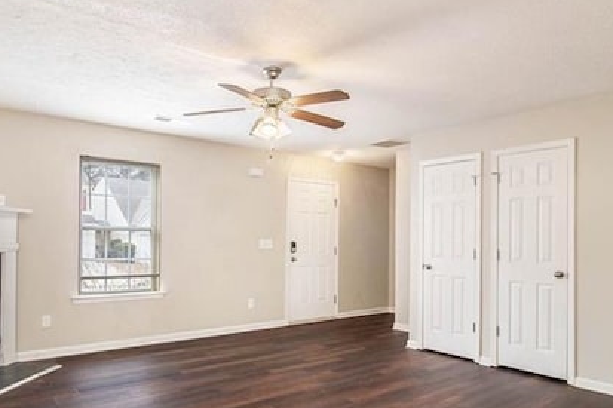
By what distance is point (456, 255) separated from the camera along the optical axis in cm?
528

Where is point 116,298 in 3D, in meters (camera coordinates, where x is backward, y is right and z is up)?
(-5.16, -2.18, -1.09)

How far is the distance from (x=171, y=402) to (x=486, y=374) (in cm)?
296

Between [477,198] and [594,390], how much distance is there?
2.04 m

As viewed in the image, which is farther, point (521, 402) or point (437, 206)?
point (437, 206)

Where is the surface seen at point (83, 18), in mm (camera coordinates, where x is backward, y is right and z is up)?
(-2708, -1313, 1087)

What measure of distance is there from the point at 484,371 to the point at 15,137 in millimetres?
5249

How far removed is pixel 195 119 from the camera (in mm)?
4991

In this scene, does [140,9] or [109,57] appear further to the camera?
[109,57]

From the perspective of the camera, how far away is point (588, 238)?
4.35 metres

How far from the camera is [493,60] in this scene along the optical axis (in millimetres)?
3488

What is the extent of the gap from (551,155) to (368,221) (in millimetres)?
3682

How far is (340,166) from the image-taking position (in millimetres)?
7641

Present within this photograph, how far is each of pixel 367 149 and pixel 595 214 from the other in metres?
3.12

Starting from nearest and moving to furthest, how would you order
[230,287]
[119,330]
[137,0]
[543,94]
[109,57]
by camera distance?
1. [137,0]
2. [109,57]
3. [543,94]
4. [119,330]
5. [230,287]

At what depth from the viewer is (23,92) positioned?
158 inches

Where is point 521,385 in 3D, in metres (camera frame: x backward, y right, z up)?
(-4.25, 1.90, -1.62)

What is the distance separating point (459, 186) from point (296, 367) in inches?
104

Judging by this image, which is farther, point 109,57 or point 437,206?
point 437,206

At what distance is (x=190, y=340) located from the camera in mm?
5659

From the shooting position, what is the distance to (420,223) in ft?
18.6

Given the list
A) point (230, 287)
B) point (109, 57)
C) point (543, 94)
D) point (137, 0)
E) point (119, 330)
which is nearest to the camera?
point (137, 0)

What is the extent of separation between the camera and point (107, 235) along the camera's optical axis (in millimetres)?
5238
